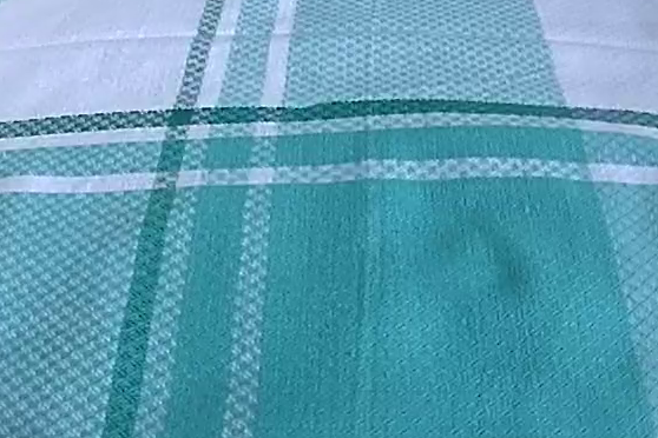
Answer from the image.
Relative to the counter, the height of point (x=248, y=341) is 0.000 m.
